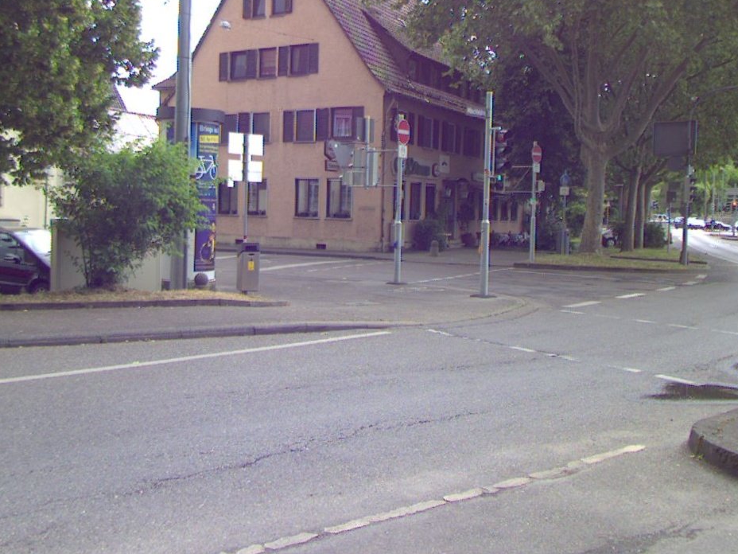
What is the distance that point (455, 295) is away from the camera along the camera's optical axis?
15322 mm

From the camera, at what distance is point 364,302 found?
13486 mm

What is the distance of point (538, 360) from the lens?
873 cm

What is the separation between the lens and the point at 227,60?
35753mm

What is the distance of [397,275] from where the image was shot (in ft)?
68.5

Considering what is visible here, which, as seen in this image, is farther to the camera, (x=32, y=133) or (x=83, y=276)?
(x=83, y=276)

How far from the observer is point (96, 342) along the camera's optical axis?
8510mm

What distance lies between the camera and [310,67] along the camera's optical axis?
109 feet

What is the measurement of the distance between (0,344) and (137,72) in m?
4.73

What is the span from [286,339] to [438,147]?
2955 centimetres

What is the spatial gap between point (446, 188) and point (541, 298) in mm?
24383

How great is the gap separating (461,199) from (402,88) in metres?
8.65

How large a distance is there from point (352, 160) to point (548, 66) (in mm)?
18089

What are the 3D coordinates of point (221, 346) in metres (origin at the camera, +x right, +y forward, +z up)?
(-1.66, 8.67, -0.74)

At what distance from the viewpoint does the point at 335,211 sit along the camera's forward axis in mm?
33415

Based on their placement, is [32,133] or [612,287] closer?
[32,133]

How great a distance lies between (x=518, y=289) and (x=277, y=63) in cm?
2021

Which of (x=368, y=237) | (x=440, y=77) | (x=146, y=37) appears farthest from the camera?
(x=440, y=77)

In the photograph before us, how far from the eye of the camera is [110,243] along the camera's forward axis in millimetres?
11363

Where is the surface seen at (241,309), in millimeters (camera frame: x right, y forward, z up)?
(-1754, 10611, -422)

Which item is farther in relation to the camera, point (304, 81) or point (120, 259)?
point (304, 81)

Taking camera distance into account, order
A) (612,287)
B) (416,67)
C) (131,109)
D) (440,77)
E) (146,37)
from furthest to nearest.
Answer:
(131,109), (440,77), (416,67), (612,287), (146,37)

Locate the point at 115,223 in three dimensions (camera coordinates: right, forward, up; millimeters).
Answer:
(-3921, 11772, 793)
